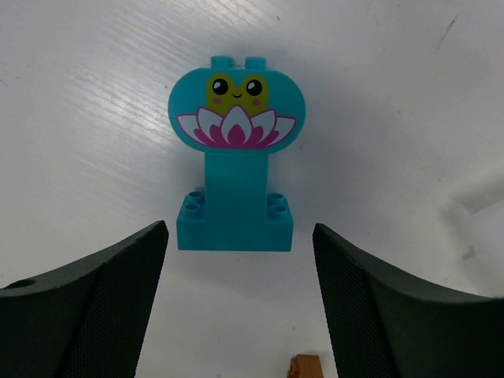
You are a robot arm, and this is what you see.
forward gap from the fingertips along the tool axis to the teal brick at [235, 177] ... 0.02 metres.
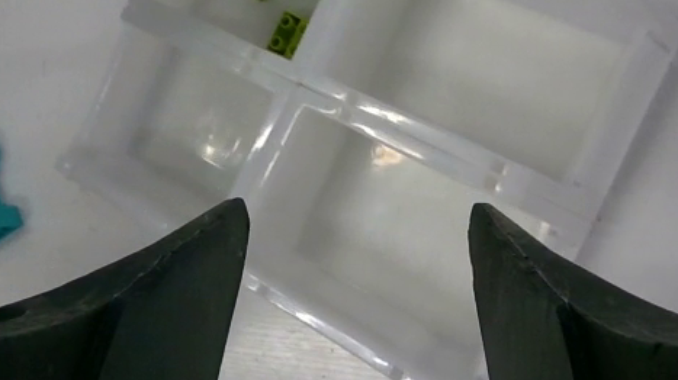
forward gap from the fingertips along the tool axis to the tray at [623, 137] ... 0.13 metres.
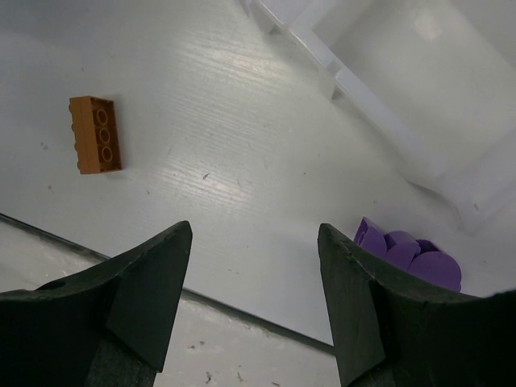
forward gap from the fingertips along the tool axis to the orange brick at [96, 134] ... 0.13 metres.
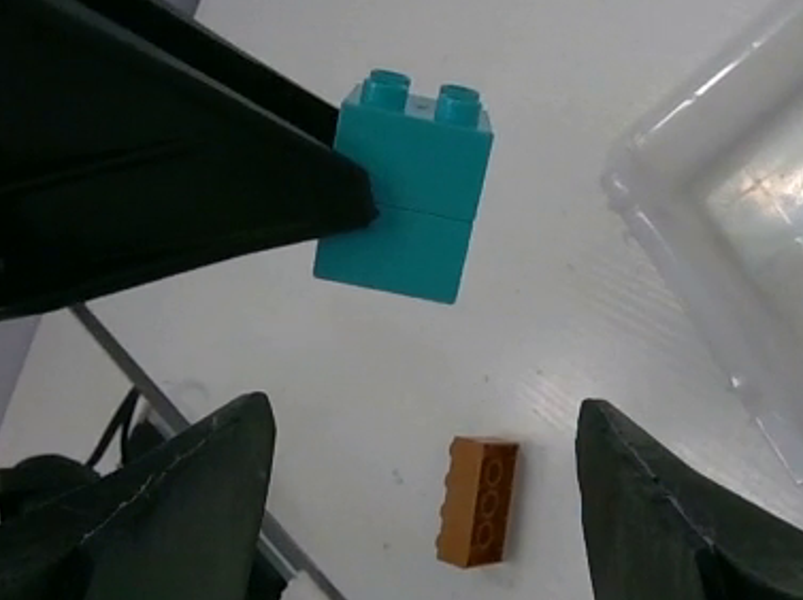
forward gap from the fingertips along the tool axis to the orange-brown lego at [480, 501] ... 0.11 metres.
